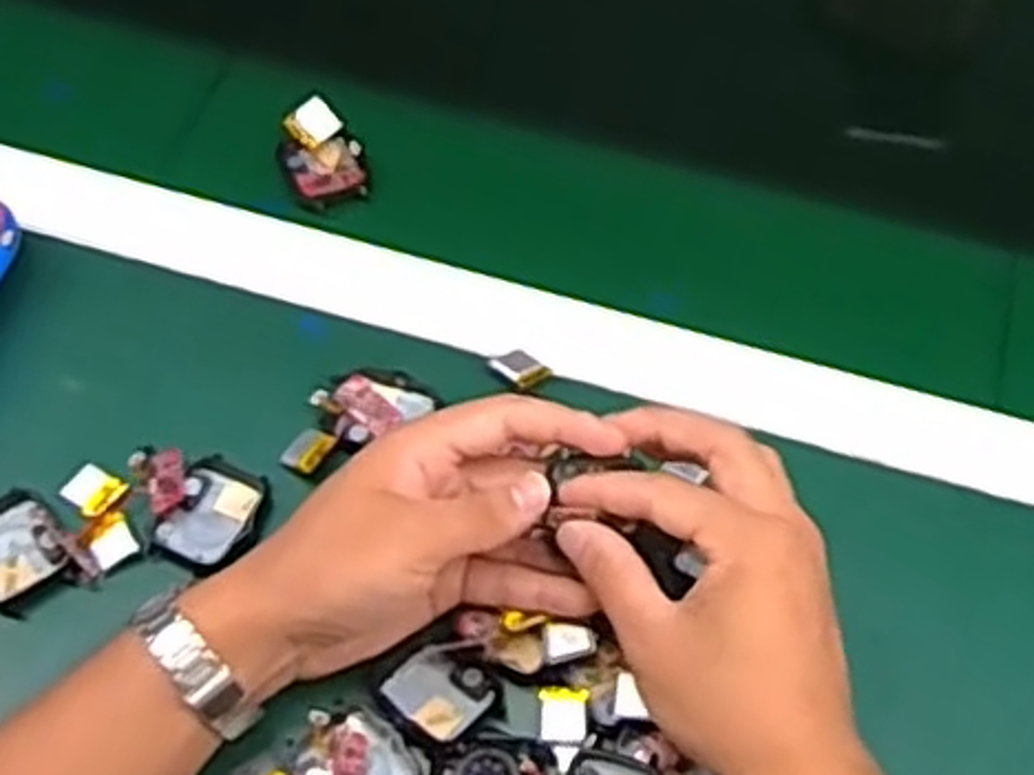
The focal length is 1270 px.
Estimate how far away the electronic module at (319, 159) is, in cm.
62.0
